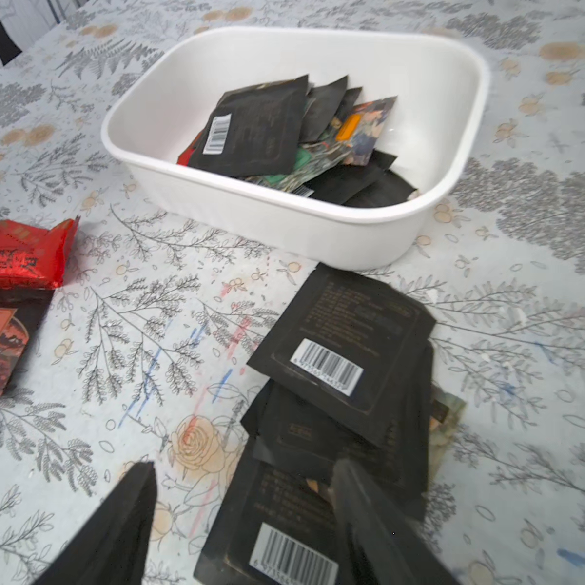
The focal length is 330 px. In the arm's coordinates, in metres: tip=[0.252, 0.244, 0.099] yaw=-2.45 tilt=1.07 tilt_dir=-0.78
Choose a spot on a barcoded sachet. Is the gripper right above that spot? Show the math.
Barcoded sachet: at (278, 536)
Going straight down, the gripper lands at: (275, 501)
Error right in the image ≈ 0.001 m
Error up in the image ≈ -0.013 m
Image right, in the arm's axes = (cos(yaw), sin(yaw)) = (cos(-2.45), sin(-2.45)) = (-0.770, -0.638)
Image up, in the arm's axes = (-sin(yaw), cos(yaw)) = (0.638, -0.770)
Move = error right · image right + error up · image up = 0.001 · (-0.770, -0.638) + (-0.013) · (0.638, -0.770) = (-0.009, 0.009) m
Goal = tip + move = (0.252, 0.244) + (-0.009, 0.009) = (0.243, 0.253) m
Length of the move = √((-0.009)² + 0.009²) = 0.013 m
Lined up (within 0.02 m)? 0.013 < 0.02, so yes
